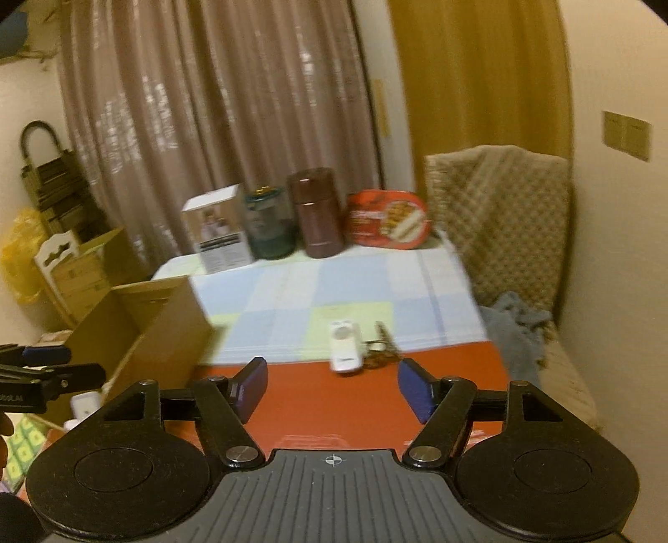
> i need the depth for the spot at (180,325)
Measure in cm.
46.7 cm
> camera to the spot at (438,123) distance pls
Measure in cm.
65.5 cm
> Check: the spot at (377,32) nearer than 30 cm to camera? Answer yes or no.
no
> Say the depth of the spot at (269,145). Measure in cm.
149.1 cm
